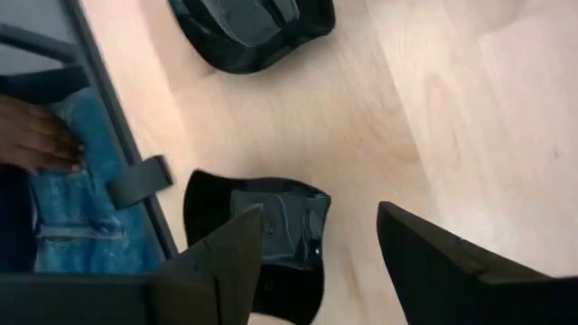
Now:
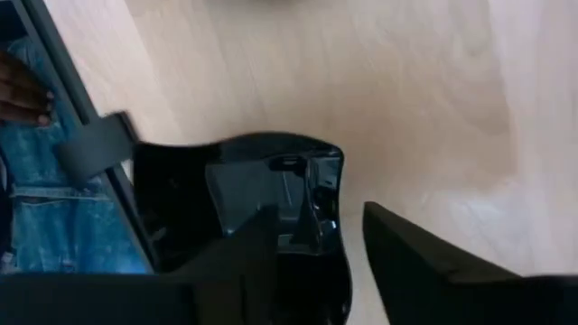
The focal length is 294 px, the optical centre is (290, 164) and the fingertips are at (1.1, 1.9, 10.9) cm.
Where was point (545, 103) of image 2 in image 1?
[439, 147]
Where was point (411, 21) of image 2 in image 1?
[351, 93]
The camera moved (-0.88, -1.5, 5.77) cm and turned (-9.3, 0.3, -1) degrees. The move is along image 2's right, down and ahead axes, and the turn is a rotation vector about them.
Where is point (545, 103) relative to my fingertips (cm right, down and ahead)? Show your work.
In image 1: (439, 147)
Lens distortion: small
Corrected for the turn = (439, 147) rotated by (9.3, -0.3, 1) degrees = (441, 101)
Shift in x = 441 - 545 = -104 px
Pixels from centre = 441 - 290 = 151 px
Depth = (focal length * move right - pixels from centre * move ahead) / shift = (294 * (-0.88) - 151 * 5.77) / (-104) = (-258.72 - 871.27) / (-104) = -1129.99 / (-104) = 10.9 cm
Right of the camera: about 9.6 cm
Down from the camera: about -2.3 cm
Offset = (right, down, depth) - fingertips = (9.6, -2.3, 10.9) - (1.1, 1.9, 10.9) = (8.5, -4.2, 0.0) cm
Between the fingers? no
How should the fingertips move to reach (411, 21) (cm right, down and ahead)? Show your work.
In image 1: (351, 93)
Lens distortion: small
Corrected for the turn = (351, 93) rotated by (9.3, -0.3, 1) degrees = (354, 41)
Shift in x = 354 - 411 = -57 px
Pixels from centre = 354 - 290 = 64 px
Depth = (focal length * move right - pixels from centre * move ahead) / shift = (294 * (-0.88) - 64 * 5.77) / (-57) = (-258.72 - 369.28) / (-57) = -628 / (-57) = 11.0 cm
Right of the camera = (x - centre x) * depth / focal length = (411 - 290) * 11.0 / 294 = 4.5 cm
Down from the camera = (y - centre y) * depth / focal length = (21 - 164) * 11.0 / 294 = -5.4 cm
Offset = (right, down, depth) - fingertips = (4.5, -5.4, 11.0) - (1.1, 1.9, 10.9) = (3.4, -7.3, 0.1) cm
Between the fingers? no
